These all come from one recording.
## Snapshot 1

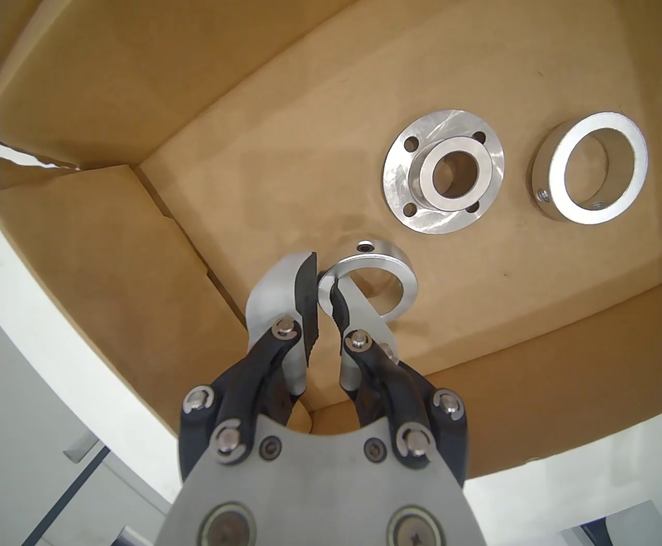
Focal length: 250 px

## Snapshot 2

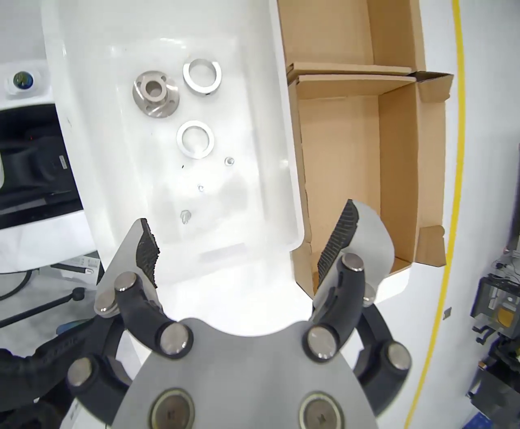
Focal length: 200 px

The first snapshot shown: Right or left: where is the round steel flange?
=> right
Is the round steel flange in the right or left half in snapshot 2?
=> left
